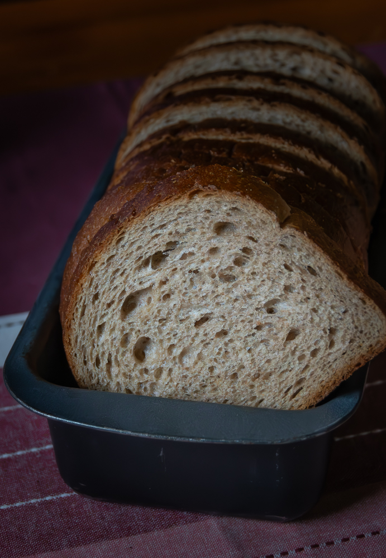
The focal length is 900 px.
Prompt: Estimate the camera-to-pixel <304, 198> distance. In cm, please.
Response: About 33.3 cm

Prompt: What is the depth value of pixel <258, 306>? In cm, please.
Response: About 32.8 cm

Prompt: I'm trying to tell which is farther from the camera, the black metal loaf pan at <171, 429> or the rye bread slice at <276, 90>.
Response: The rye bread slice

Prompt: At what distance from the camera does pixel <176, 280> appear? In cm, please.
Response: About 32.9 cm

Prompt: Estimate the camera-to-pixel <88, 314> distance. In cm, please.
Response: About 33.8 cm

